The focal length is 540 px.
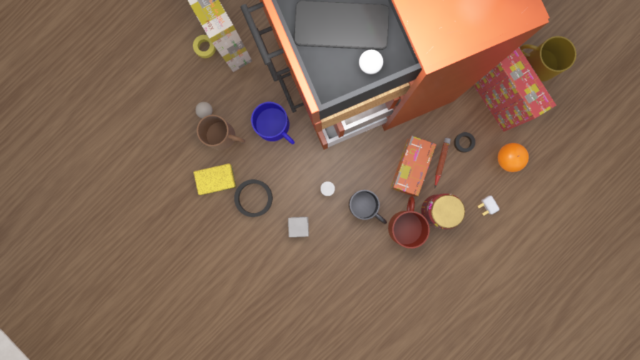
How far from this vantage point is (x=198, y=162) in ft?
4.596

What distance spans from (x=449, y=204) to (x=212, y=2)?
0.690 metres

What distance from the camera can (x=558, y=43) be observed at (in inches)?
52.35

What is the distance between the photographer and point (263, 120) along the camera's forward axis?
1.399 m

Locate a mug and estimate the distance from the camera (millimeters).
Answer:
[365,206], 1384 millimeters

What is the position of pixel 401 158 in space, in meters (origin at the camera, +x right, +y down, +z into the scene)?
(0.206, -0.054, 1.375)

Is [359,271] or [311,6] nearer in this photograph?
[311,6]

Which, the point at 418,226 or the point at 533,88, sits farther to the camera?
the point at 418,226

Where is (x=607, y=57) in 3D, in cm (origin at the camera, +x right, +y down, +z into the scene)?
(74.3, -31.6, 139.6)

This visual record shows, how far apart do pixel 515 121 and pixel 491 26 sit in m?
0.539

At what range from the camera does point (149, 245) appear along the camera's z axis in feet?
4.569

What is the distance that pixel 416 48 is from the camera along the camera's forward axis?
0.795 metres

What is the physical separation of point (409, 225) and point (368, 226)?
0.346ft

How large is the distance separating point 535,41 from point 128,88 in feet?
3.494

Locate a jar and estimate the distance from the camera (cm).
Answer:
(443, 211), 125.4 cm

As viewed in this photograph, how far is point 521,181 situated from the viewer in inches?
54.51

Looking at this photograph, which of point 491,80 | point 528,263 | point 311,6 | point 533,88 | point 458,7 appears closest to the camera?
point 458,7

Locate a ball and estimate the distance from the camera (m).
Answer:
(203,109), 1.364 m

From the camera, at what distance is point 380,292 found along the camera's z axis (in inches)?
54.22

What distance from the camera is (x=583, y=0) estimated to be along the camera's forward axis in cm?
140.4
